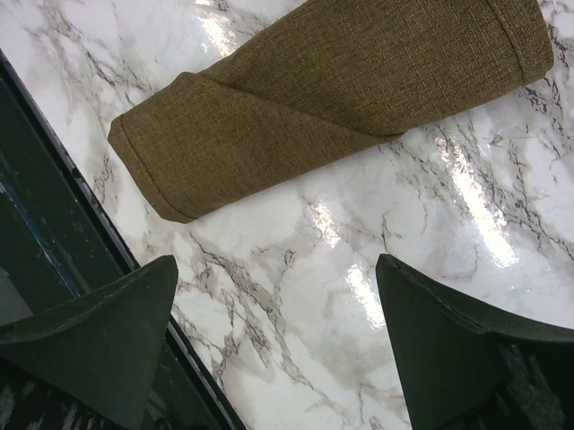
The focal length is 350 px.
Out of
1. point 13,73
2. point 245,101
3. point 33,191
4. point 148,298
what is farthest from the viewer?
point 33,191

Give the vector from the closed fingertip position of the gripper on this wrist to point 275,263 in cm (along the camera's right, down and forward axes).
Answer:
(-0.4, 1.5, 11.3)

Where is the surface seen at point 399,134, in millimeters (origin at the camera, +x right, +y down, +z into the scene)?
(62, -46, 197)

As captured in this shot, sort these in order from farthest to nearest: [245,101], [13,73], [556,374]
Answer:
[13,73]
[245,101]
[556,374]

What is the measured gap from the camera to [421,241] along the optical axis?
0.753 ft

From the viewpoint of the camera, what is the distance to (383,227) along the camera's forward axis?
23.3 cm

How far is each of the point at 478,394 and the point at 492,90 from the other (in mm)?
150

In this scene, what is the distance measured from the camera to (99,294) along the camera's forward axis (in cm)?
10.3

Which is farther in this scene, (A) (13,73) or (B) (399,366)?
(A) (13,73)

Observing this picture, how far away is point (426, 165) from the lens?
0.708 feet

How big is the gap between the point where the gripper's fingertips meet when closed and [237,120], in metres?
0.10

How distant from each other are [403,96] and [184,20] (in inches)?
6.01

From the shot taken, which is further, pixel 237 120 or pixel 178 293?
pixel 178 293

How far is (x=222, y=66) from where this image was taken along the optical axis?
200 millimetres

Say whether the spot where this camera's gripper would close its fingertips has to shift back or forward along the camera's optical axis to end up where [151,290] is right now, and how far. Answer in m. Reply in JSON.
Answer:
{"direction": "back", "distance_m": 0.026}

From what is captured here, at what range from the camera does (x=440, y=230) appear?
224 millimetres

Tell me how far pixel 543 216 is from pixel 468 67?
0.11 metres

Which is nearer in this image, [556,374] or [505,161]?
[556,374]

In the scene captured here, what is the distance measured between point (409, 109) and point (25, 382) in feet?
0.59

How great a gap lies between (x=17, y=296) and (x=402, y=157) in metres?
0.38

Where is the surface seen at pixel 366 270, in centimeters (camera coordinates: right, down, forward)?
(5.3, 3.8, 24.5)

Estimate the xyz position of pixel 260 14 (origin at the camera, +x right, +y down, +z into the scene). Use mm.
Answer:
(-18, -125, 216)

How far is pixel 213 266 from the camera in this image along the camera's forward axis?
27.7 cm

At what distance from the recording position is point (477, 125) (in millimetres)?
203

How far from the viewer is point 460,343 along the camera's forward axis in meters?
0.08

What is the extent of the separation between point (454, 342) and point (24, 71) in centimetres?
34.2

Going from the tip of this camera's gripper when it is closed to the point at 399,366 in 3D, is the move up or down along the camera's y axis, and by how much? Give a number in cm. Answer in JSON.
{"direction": "down", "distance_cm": 3.2}
